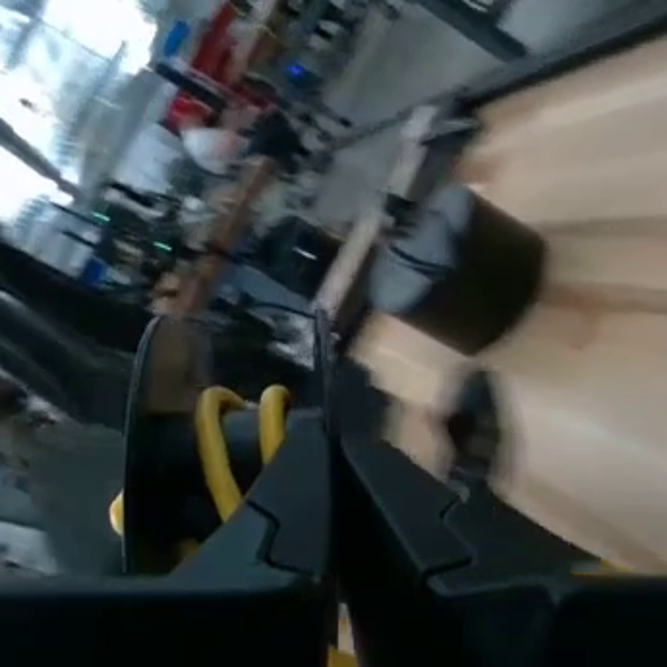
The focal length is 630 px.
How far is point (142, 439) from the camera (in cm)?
10.5
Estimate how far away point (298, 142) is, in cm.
446.2
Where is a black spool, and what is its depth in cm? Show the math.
Pixel: (455, 271)
Edges: (421, 330), (500, 209)
Apparent size = sqrt((500 - 421)**2 + (330 - 209)**2) = 145 px
Physical size ~ 9.8 cm
Distance = focal length * physical size / apparent size = 630 * 9.8 / 145 = 42.6 cm
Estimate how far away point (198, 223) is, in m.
2.533
